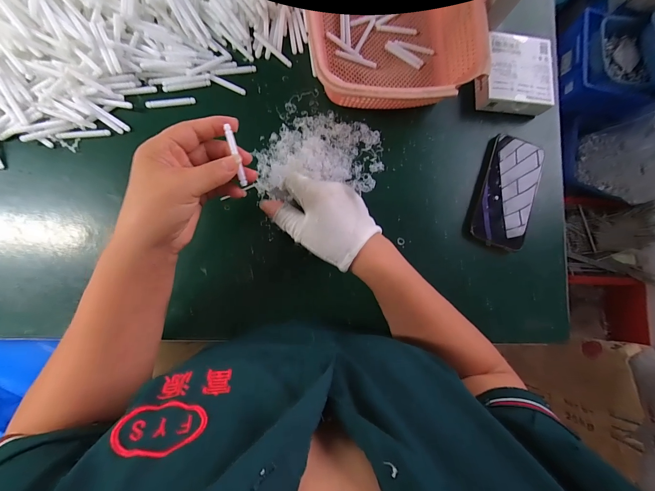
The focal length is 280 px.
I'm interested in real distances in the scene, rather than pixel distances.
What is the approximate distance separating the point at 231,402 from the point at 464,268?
0.330 m

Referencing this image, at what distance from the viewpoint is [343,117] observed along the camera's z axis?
0.392m

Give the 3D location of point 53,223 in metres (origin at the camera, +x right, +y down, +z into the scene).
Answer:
(-0.321, -0.025, 0.334)

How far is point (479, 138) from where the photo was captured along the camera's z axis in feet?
1.346

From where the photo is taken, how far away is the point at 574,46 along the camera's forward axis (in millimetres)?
948

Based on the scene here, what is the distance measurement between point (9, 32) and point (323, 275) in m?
0.440

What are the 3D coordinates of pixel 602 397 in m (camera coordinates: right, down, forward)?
(0.594, 0.328, 0.612)

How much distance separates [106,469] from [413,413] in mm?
173

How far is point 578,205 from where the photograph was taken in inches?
41.44

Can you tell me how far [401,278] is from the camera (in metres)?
0.285

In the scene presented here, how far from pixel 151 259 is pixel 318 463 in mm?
201

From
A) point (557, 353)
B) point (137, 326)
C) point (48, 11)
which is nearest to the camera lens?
point (137, 326)

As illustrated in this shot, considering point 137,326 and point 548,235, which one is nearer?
point 137,326

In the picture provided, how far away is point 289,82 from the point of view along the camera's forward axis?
1.263ft

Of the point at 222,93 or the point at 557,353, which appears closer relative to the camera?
the point at 222,93

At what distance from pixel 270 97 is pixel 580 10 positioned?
1203 millimetres

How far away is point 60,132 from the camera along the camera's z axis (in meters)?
0.342

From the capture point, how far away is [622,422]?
591 millimetres

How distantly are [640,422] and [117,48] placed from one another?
108.5cm

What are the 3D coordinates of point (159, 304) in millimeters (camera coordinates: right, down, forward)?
(-157, 55, 267)

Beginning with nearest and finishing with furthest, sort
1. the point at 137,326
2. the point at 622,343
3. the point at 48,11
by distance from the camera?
the point at 137,326, the point at 48,11, the point at 622,343

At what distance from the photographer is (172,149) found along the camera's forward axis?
0.248m

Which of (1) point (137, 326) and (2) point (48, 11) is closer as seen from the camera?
(1) point (137, 326)
